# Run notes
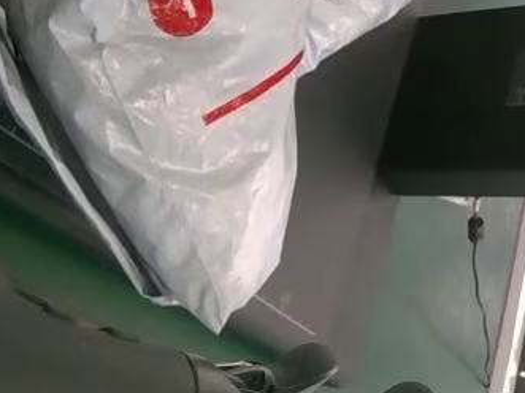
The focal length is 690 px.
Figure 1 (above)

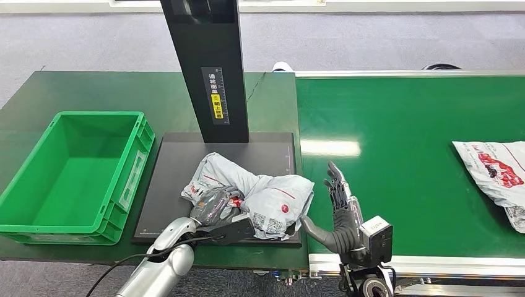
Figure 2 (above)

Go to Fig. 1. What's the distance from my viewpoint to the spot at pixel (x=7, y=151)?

0.276 m.

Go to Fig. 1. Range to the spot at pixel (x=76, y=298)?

0.330 m.

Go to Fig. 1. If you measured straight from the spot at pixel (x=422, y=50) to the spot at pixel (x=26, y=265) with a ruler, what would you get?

0.315 m.

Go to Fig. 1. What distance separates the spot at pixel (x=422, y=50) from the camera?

0.496 m.

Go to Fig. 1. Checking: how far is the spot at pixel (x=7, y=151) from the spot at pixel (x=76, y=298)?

0.083 m.

